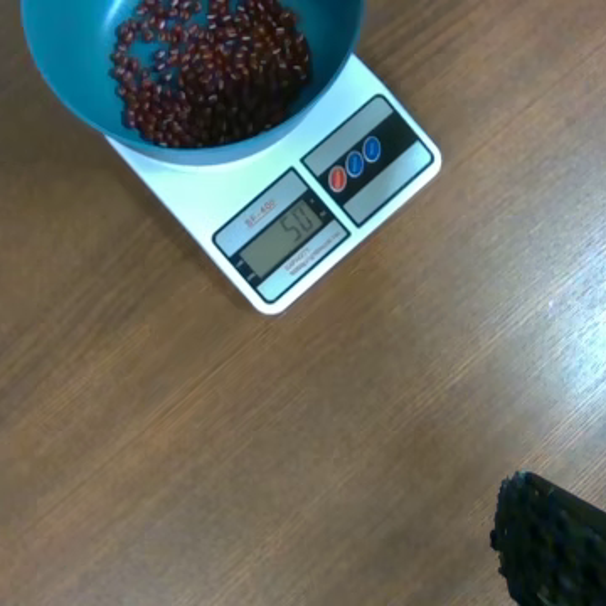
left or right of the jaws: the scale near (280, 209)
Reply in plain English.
To reach the scale, the hand has to go right.

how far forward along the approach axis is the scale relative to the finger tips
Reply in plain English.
The scale lies ahead of the gripper tips, along the gripper axis, by 256 mm.

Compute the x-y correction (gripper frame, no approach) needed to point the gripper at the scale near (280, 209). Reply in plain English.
To line the gripper up with the scale near (280, 209) in its own frame, it should move 16 mm to the right and 24 mm down.

